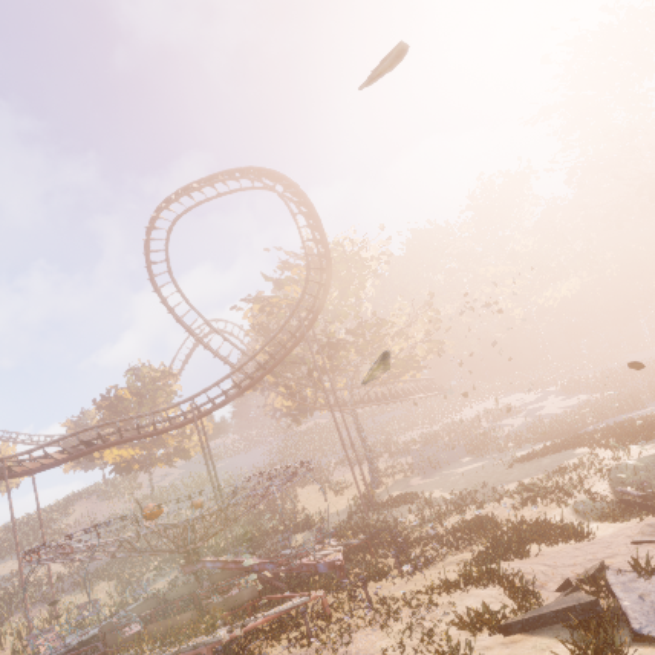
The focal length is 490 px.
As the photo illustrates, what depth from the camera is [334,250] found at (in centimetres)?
4042

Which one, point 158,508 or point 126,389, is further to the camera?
point 126,389

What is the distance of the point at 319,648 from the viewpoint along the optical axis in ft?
33.4

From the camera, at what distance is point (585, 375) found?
53.2 metres

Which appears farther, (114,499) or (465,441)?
(114,499)

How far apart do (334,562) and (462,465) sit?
22977mm

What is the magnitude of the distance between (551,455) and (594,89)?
52242 millimetres

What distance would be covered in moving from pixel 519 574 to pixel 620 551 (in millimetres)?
2386

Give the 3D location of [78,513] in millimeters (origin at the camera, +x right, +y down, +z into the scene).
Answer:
(-32630, 24521, 61330)

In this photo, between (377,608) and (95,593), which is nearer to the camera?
(377,608)

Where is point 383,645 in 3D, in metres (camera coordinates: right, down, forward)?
(1.06, 6.20, 9.29)

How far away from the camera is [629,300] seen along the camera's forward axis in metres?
60.6

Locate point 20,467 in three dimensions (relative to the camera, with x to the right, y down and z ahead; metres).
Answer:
(-17.23, 7.93, 26.22)

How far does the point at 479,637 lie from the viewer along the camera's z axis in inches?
356

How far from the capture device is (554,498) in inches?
660

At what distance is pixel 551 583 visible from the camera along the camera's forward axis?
1065 centimetres

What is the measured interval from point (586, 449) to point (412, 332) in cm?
1732

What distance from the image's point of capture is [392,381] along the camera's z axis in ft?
144

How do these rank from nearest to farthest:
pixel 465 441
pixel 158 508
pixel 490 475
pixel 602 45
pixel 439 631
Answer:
1. pixel 439 631
2. pixel 158 508
3. pixel 490 475
4. pixel 465 441
5. pixel 602 45

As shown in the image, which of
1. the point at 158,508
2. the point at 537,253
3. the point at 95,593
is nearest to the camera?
the point at 158,508

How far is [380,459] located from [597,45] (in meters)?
57.1

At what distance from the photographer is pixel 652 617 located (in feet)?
25.0

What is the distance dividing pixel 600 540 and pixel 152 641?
11.6 meters
